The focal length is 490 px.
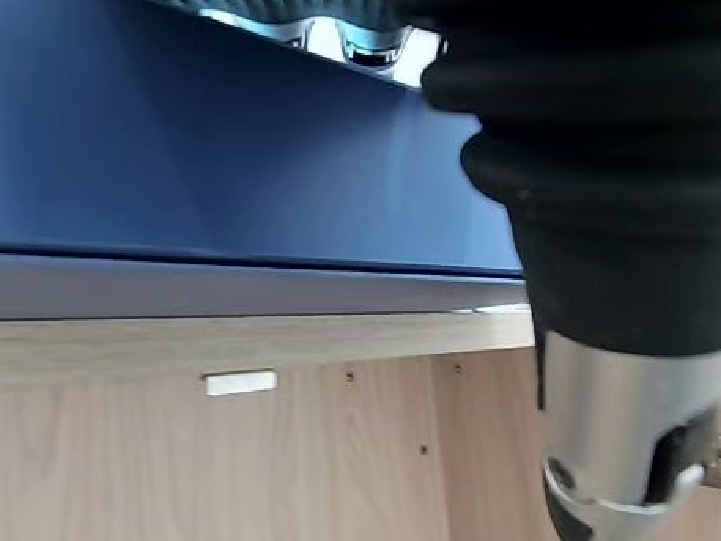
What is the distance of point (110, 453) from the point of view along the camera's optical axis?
0.276 metres

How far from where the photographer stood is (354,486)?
39.9 centimetres

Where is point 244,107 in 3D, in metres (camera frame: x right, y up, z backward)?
(-0.019, 0.027, -0.080)

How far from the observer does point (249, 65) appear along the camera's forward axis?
0.268ft

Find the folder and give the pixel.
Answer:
[125,142]

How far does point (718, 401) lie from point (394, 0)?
7.2 cm

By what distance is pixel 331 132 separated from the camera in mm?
87

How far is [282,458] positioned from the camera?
0.354 metres

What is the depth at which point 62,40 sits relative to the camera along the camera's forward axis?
63mm

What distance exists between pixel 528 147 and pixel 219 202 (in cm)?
3.9

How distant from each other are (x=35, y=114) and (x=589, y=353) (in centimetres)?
8.2

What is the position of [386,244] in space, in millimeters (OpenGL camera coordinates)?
(4, 5, -86)

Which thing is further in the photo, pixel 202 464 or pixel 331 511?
pixel 331 511

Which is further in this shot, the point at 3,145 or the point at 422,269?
the point at 422,269

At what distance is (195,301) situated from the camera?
77 millimetres

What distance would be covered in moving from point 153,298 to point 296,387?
0.299 m

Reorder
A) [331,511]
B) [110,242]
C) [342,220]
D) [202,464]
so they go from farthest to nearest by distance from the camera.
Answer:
1. [331,511]
2. [202,464]
3. [342,220]
4. [110,242]

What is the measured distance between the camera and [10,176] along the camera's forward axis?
2.41 inches
